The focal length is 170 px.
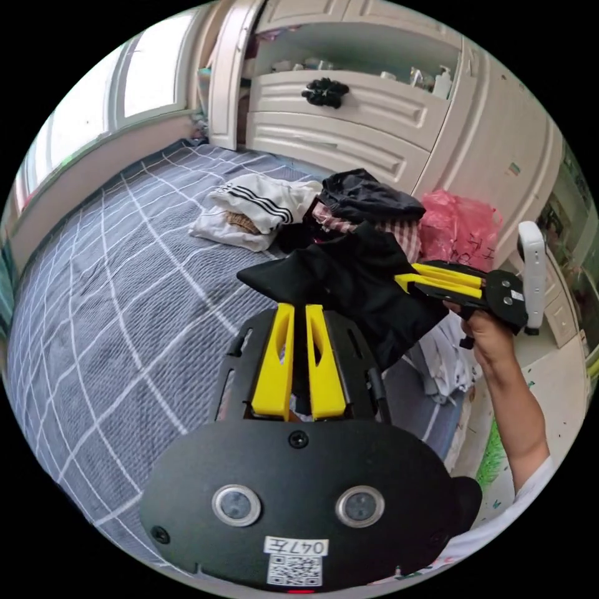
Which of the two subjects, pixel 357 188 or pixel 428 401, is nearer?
pixel 428 401

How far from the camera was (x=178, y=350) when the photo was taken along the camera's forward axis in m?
0.249

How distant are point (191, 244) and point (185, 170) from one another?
0.738 m

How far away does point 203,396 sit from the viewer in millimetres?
223

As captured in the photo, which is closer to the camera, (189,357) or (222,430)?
(222,430)

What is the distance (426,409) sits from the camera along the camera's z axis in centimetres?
25.7

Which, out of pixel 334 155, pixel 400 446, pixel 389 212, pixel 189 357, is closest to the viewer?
pixel 400 446

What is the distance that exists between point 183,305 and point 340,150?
78.2cm

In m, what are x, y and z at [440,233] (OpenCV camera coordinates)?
(0.408, -0.210, 0.397)

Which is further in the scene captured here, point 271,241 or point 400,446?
point 271,241

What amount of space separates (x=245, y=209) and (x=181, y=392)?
1.223 ft

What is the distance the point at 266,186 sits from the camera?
0.375 meters

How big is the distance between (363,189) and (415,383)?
0.449 metres

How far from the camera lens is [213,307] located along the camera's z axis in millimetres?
301

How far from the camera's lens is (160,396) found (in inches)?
8.05

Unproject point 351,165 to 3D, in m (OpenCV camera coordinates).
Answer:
(0.202, -0.572, 0.567)

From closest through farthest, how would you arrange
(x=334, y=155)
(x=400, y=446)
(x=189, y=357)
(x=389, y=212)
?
(x=400, y=446) → (x=189, y=357) → (x=389, y=212) → (x=334, y=155)

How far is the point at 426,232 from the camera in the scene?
1.395 feet

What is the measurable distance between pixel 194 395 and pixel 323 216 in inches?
16.89

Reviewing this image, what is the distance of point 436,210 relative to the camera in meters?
0.379

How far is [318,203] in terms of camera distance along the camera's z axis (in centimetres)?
38.2

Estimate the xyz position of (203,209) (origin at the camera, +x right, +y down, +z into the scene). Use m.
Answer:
(-0.316, -0.304, 0.458)

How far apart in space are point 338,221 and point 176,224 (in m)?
0.458
